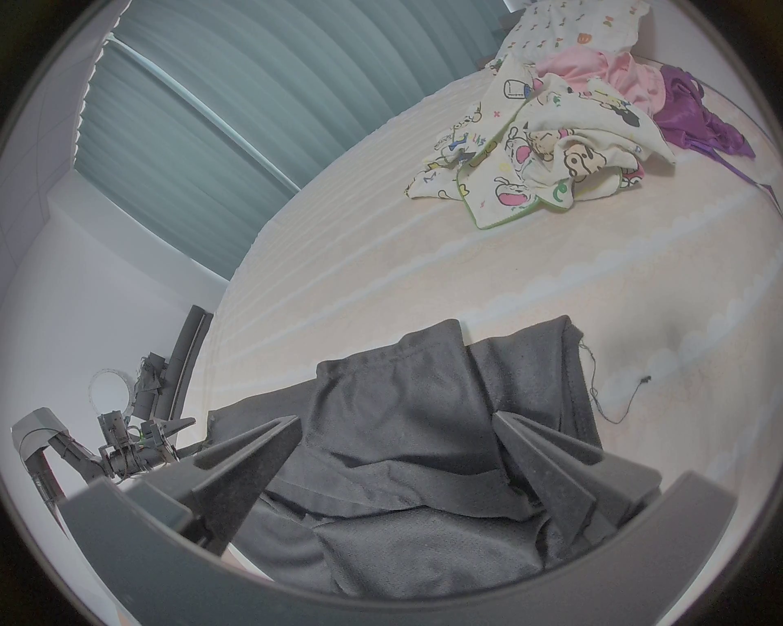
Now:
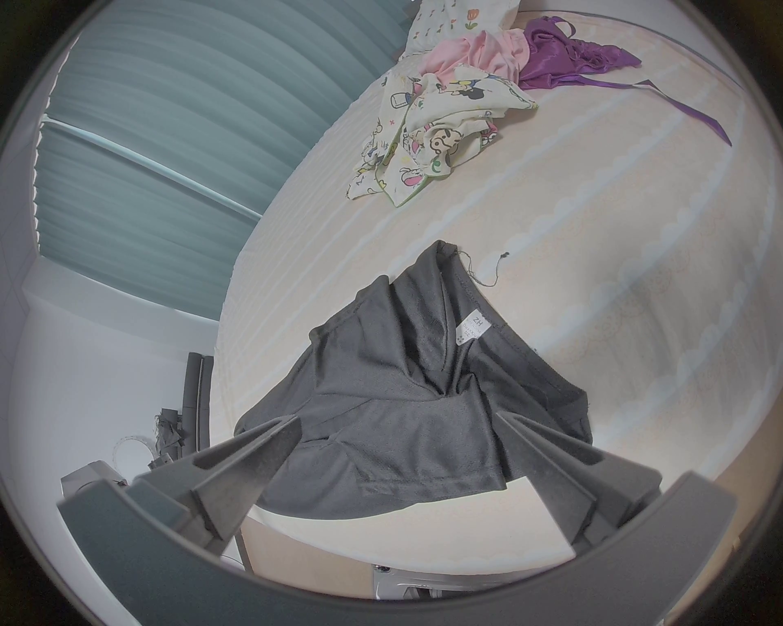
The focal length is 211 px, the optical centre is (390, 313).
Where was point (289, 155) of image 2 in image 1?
[346, 136]
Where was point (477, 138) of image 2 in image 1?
[616, 175]
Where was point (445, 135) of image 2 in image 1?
[586, 154]
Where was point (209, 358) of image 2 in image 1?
[210, 318]
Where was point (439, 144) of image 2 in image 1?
[577, 162]
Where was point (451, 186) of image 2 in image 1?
[574, 228]
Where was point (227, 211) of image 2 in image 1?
[268, 176]
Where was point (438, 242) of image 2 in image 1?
[565, 319]
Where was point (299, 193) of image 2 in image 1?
[346, 176]
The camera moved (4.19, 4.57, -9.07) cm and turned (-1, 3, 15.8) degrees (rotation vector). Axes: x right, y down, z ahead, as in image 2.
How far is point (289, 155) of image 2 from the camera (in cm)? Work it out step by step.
Match in image 1: (346, 136)
Lens distortion: too large to triangulate
Depth: about 111.6 cm
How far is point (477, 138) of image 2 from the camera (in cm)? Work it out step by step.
Match in image 1: (616, 175)
Lens distortion: too large to triangulate
Depth: about 19.7 cm
